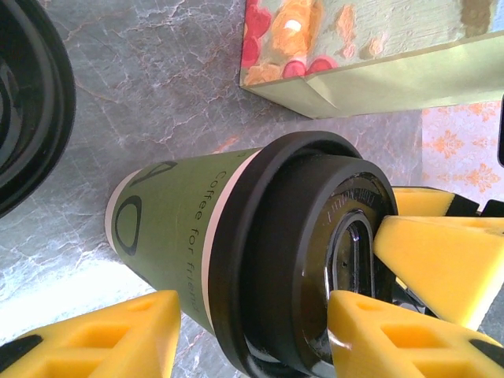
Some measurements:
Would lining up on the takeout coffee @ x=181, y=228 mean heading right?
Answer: No.
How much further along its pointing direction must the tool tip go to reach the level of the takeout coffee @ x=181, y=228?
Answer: Approx. 1.7 centimetres.
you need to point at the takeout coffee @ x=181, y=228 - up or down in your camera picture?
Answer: Up.
